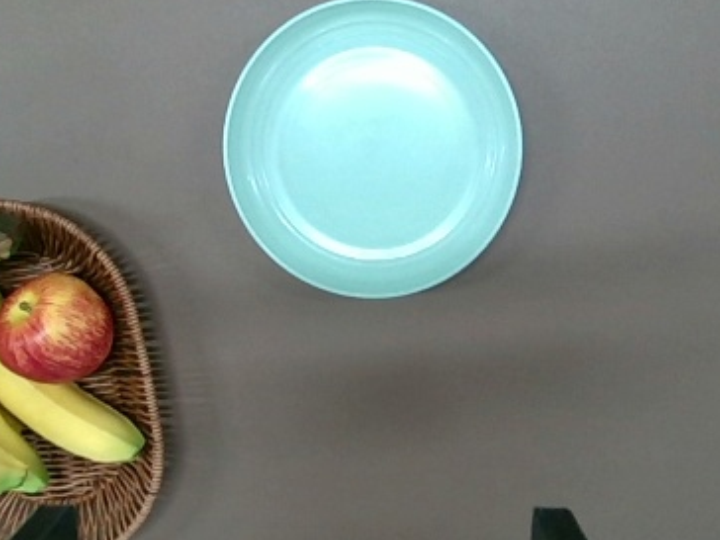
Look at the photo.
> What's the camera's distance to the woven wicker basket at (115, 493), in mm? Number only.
571
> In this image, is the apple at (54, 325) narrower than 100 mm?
Yes
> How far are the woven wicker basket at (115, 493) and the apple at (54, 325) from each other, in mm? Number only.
154
